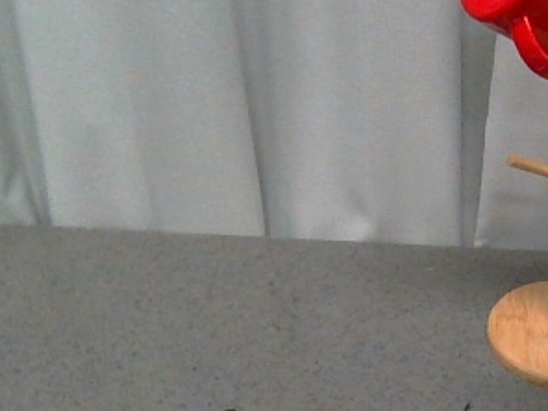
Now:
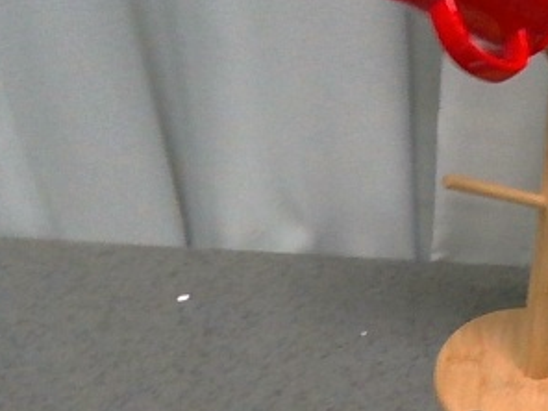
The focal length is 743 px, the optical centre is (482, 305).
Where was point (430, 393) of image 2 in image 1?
[485, 343]
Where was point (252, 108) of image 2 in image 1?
[330, 117]
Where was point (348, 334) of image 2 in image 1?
[412, 301]
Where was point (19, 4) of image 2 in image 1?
[148, 33]
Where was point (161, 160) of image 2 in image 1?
[252, 161]
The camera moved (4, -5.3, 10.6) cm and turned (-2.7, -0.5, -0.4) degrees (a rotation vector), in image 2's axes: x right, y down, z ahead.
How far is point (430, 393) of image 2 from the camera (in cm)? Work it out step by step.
Match in image 1: (485, 343)
Lens distortion: small
Corrected for the turn = (485, 343) rotated by (2.7, 0.5, 0.4) degrees = (491, 308)
Shift in y = 308 − 393 = -85 px
Pixels from centre = 308 − 305 = 3 px
Depth = (focal length × move down − pixels from centre × move ahead) ÷ shift = (743 × (-5.3) − 3 × 10.6) ÷ (-85) = (-3937.9 − 31.8) ÷ (-85) = -3969.7 ÷ (-85) = 46.7 cm
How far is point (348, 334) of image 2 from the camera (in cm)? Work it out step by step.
Match in image 1: (412, 301)
Lens distortion: small
Corrected for the turn = (412, 301) rotated by (2.7, 0.5, 0.4) degrees = (419, 266)
Shift in x = 419 − 348 = 71 px
Pixels from centre = 419 − 482 = -63 px
Depth = (focal length × move right − pixels from centre × move ahead) ÷ shift = (743 × 4 − (-63) × 10.6) ÷ 71 = (2972 − (-667.8)) ÷ 71 = 3639.8 ÷ 71 = 51.3 cm
